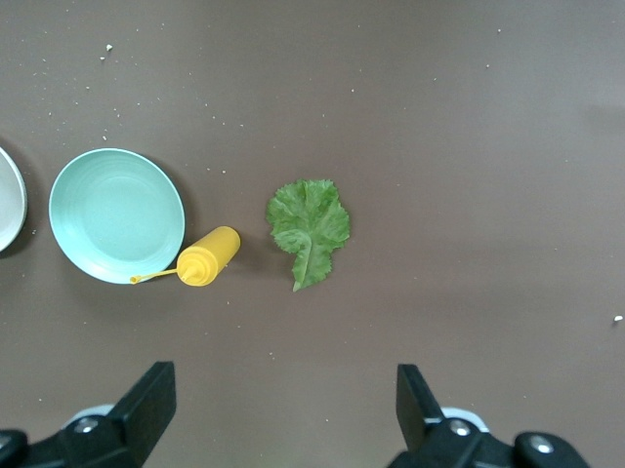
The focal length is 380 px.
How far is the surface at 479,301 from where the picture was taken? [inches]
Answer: 22.8 in
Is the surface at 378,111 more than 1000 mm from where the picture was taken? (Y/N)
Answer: N
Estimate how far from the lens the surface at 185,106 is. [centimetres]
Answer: 53.0 cm
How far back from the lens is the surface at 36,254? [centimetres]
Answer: 58.0 cm
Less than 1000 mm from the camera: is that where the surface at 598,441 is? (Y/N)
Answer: Y
